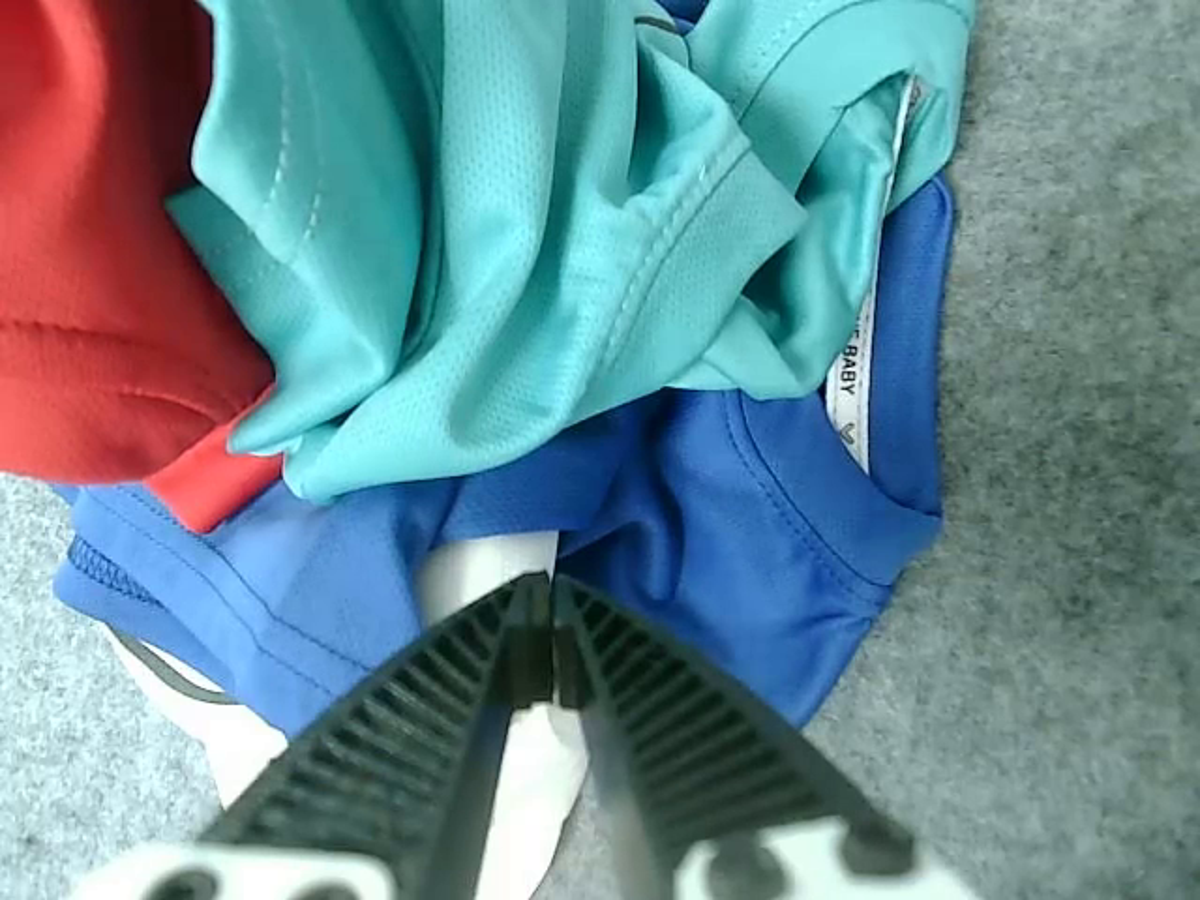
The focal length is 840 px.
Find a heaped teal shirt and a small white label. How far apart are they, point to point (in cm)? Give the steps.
Heaped teal shirt: pixel (490, 224), depth: about 14.0 cm
Small white label: pixel (848, 383), depth: about 21.4 cm
Gap across the image: about 8.4 cm
Depth gap = 21.4 - 14.0 = 7.4 cm
Distance = sqrt(gap across the image^2 + depth gap^2) = sqrt(8.4^2 + 7.4^2) = 11.2 cm
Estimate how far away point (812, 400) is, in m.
0.21
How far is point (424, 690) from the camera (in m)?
0.10
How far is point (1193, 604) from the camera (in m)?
0.19
